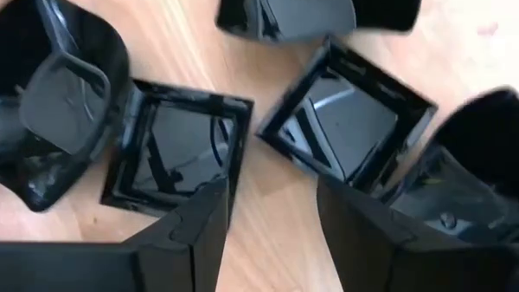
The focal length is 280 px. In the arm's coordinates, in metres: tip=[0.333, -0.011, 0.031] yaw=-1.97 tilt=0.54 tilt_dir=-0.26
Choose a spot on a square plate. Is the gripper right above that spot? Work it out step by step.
Square plate: at (177, 157)
Spot straight below the gripper: (269, 185)
Error right in the picture ~ -0.047 m
Error up in the picture ~ 0.015 m
Picture right, in the arm's axes = (cos(yaw), sin(yaw)) = (cos(-1.97), sin(-1.97)) = (-0.389, -0.921)
Picture up, in the arm's axes = (-sin(yaw), cos(yaw)) = (0.921, -0.389)
Move = error right * picture right + error up * picture up = -0.047 * (-0.389, -0.921) + 0.015 * (0.921, -0.389) = (0.032, 0.037) m
Goal = tip + move = (0.333, -0.011) + (0.032, 0.037) = (0.365, 0.026) m
Distance to move = sqrt(0.032**2 + 0.037**2) = 0.049 m
Lined up (within 0.02 m)? 0.049 >= 0.02, so no
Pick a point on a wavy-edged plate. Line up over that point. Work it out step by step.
Wavy-edged plate: at (43, 102)
Spot straight below the gripper: (269, 185)
Error right in the picture ~ -0.102 m
Error up in the picture ~ 0.037 m
Picture right, in the arm's axes = (cos(yaw), sin(yaw)) = (cos(-1.97), sin(-1.97)) = (-0.389, -0.921)
Picture up, in the arm's axes = (-sin(yaw), cos(yaw)) = (0.921, -0.389)
Move = error right * picture right + error up * picture up = -0.102 * (-0.389, -0.921) + 0.037 * (0.921, -0.389) = (0.074, 0.080) m
Goal = tip + move = (0.333, -0.011) + (0.074, 0.080) = (0.407, 0.069) m
Distance to move = sqrt(0.074**2 + 0.080**2) = 0.109 m
Already lined up (within 0.02 m)? 0.109 >= 0.02, so no
